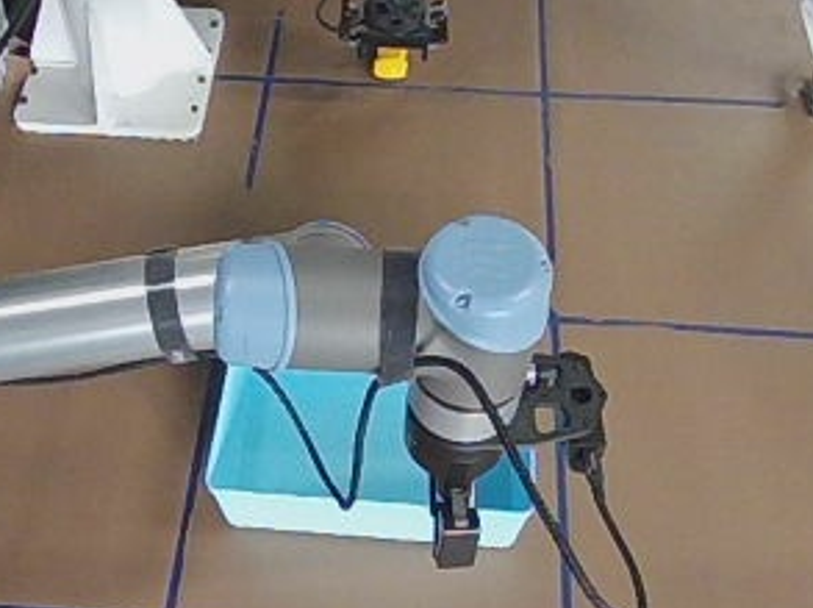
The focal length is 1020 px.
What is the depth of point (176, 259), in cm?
72.2
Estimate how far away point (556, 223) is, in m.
1.330
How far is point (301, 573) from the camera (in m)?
1.054
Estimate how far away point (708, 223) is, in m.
1.330
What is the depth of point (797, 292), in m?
1.263
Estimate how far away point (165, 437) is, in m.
1.145
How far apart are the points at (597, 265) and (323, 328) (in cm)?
77.8
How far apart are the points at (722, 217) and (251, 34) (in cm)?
73.4
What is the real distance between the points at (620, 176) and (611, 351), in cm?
28.7
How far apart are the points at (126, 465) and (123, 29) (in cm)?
60.3
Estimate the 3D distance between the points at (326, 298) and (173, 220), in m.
0.790
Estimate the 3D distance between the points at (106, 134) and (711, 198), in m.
0.821
